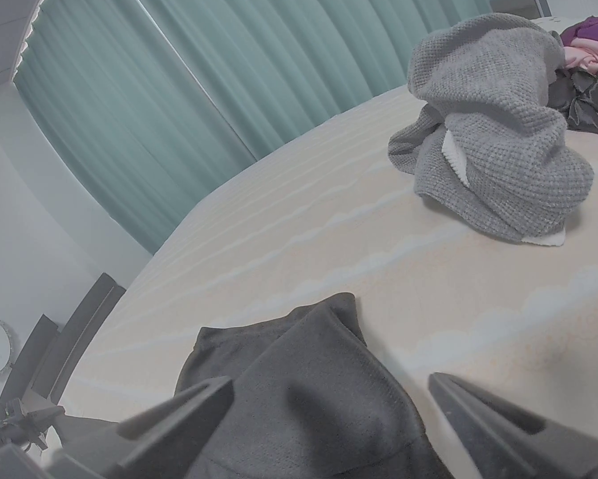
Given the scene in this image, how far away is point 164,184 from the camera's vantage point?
5.779ft

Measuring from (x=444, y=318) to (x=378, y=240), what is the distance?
0.280 ft

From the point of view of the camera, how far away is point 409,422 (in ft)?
0.219

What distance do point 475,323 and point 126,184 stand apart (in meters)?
2.435

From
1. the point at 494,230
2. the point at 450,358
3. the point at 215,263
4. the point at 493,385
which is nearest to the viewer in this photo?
the point at 493,385

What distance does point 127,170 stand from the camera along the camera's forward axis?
1716mm

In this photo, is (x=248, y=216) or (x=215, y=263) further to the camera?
(x=248, y=216)

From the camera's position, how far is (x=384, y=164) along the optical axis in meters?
0.275

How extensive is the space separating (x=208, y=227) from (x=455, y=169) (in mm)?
546

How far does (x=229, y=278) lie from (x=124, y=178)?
2.171m

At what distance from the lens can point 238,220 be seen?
1.470ft

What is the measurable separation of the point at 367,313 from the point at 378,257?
0.153 feet

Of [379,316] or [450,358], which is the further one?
[379,316]

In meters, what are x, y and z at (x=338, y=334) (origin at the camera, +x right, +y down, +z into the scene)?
(0.019, 0.046, 0.106)

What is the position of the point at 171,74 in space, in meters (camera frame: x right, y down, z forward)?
(-0.801, -1.027, 1.191)

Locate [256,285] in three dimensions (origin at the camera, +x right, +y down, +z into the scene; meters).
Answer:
(-0.043, 0.046, 0.229)

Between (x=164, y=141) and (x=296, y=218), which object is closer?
(x=296, y=218)

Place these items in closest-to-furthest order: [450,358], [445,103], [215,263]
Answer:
[450,358], [445,103], [215,263]

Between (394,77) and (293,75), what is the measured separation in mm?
530

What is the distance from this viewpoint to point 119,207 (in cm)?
198.6

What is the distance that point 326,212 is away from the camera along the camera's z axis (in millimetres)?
260

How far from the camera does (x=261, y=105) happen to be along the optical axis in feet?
4.101

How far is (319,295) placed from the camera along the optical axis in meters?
0.167
